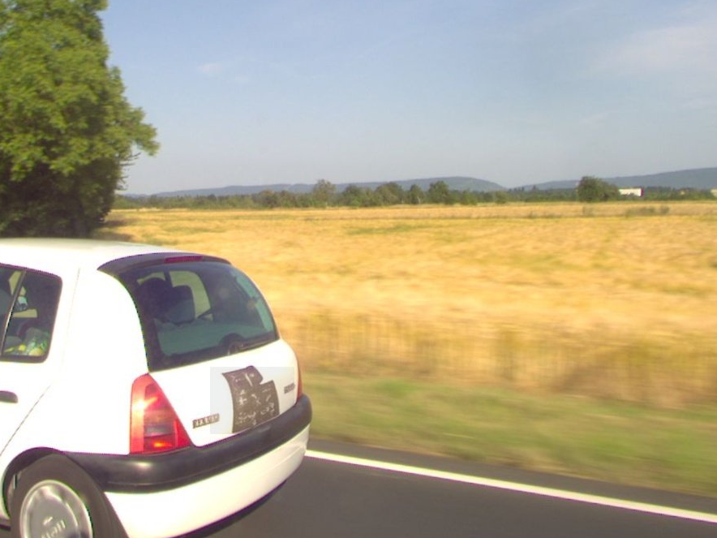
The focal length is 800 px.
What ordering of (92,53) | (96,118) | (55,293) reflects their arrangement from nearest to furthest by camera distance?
(55,293) → (92,53) → (96,118)

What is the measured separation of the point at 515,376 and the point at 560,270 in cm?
1244

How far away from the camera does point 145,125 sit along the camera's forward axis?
29.1m

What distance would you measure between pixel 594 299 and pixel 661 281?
13.1 feet

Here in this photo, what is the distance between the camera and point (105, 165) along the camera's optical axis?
2823 cm

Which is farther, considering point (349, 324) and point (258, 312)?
point (349, 324)

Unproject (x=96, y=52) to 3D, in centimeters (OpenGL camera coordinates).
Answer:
(-948, 757, -2748)

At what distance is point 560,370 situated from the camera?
9.07m

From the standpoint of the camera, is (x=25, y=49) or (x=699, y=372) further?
(x=25, y=49)

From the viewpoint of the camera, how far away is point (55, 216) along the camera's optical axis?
1387 inches

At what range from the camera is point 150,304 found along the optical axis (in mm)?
3994

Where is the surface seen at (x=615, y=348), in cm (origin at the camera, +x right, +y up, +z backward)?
(252, -76, -882)

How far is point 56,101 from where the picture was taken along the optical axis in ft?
78.4

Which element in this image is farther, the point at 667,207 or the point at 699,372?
the point at 667,207

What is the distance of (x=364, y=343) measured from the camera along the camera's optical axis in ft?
31.6

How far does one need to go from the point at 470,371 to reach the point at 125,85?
28298 mm

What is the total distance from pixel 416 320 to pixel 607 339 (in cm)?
201

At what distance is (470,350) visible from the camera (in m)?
9.31

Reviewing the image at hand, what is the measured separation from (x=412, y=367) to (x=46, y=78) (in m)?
19.0

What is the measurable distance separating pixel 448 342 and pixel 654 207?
228 ft

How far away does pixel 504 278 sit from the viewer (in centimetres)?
1859

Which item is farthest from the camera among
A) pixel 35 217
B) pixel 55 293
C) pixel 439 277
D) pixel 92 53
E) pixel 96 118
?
pixel 35 217

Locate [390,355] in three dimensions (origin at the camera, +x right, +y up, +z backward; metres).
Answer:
(0.33, -0.96, -9.68)
